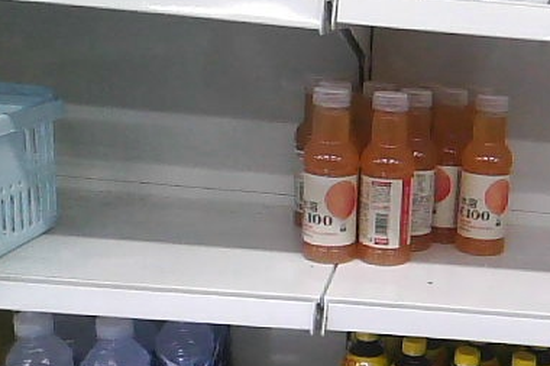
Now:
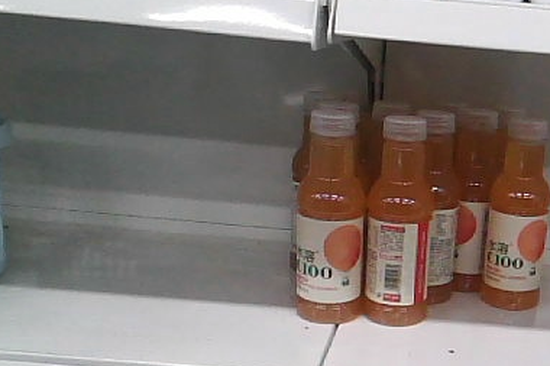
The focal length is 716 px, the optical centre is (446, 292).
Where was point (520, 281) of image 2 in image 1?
[487, 231]
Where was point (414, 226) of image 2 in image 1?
[399, 181]
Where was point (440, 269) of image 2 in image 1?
[421, 221]
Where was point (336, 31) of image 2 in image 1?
[338, 20]
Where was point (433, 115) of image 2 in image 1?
[414, 91]
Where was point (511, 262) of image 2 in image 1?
[480, 215]
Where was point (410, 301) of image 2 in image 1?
[396, 244]
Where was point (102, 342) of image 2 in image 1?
[147, 274]
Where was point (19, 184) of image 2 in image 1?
[57, 156]
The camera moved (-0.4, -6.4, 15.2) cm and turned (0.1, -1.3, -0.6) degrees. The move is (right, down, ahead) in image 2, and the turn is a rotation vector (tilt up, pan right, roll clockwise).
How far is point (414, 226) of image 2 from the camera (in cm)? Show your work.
Same point in image 1: (399, 181)
Lens distortion: small
Corrected for the turn = (399, 181) rotated by (-0.1, 1.3, 0.6) degrees = (416, 182)
Disparity in y = 182 - 226 = -44 px
Pixels from centre = 182 - 292 = -110 px
Depth = (focal length × move down - pixels from centre × move ahead) / disparity = (716 × (-6.4) - (-110) × 15.2) / (-44) = (-4582.4 - (-1672)) / (-44) = -2910.4 / (-44) = 66.1 cm
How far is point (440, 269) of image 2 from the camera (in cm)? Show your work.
Same point in image 1: (421, 221)
Lens distortion: small
Corrected for the turn = (421, 221) rotated by (-0.1, 1.3, 0.6) degrees = (438, 222)
Disparity in y = 222 - 269 = -47 px
Pixels from centre = 222 - 292 = -70 px
Depth = (focal length × move down - pixels from centre × move ahead) / disparity = (716 × (-6.4) - (-70) × 15.2) / (-47) = (-4582.4 - (-1064)) / (-47) = -3518.4 / (-47) = 74.9 cm
